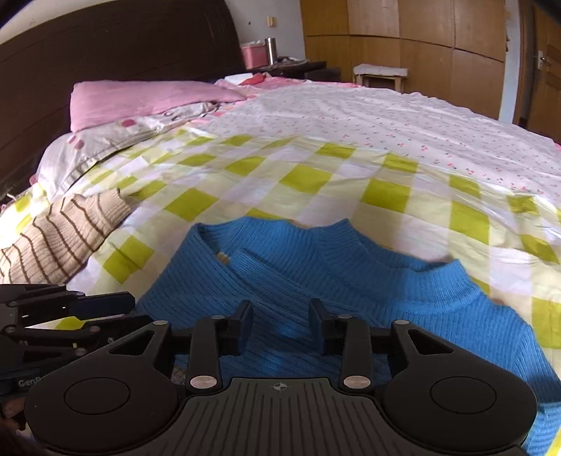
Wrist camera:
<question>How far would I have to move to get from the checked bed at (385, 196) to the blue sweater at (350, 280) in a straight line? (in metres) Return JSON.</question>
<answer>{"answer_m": 0.147}</answer>
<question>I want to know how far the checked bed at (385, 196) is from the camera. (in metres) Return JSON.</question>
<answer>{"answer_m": 0.301}</answer>
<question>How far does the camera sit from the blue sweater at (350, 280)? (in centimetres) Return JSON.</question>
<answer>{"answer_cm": 20.8}</answer>
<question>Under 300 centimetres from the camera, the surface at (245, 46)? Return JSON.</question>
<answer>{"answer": true}</answer>
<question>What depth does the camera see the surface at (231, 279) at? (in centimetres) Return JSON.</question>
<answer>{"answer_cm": 21.8}</answer>
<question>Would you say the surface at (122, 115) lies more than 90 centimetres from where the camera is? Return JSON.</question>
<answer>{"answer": false}</answer>
